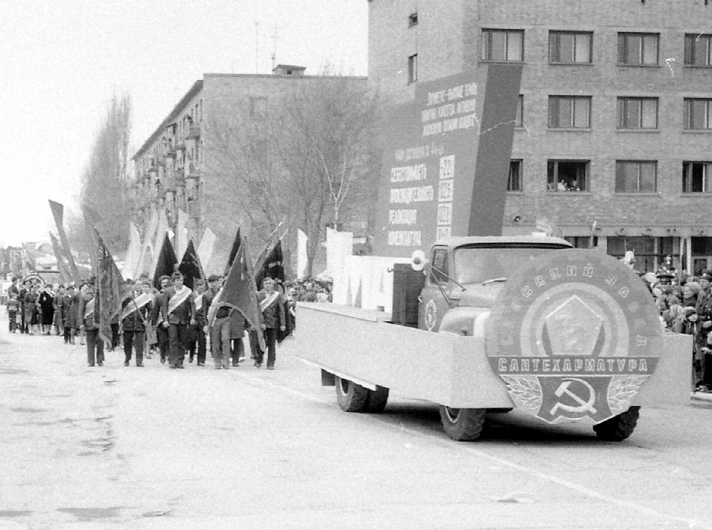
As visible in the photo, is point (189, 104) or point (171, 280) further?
point (189, 104)

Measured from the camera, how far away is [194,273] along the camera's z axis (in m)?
32.9

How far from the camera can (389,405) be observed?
55.1ft

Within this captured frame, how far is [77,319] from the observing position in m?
37.1

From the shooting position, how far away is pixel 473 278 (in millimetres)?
13160

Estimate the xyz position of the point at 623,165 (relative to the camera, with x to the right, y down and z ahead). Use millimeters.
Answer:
(11680, -4344, 52991)

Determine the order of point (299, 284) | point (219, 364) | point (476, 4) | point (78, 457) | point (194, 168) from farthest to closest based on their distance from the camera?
point (194, 168)
point (476, 4)
point (299, 284)
point (219, 364)
point (78, 457)

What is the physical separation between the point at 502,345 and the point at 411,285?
2407 mm

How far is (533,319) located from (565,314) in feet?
1.09

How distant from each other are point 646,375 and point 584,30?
1485 inches

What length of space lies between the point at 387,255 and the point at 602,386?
5.43m

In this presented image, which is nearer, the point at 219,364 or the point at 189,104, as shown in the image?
the point at 219,364

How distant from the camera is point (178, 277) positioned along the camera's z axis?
2743 centimetres

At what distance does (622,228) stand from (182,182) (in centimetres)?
3450

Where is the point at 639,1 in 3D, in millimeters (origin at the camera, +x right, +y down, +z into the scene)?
(1464, -1362, 6266)

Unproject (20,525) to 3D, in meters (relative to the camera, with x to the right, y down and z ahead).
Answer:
(-2.13, 1.65, 7.70)

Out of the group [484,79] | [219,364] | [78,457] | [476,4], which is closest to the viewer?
[78,457]

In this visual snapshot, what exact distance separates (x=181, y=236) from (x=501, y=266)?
1107 inches

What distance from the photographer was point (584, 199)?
53147 millimetres

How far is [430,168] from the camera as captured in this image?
15.1 metres

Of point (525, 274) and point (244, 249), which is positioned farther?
point (244, 249)

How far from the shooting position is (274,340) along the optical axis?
26.2m

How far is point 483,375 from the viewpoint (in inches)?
460
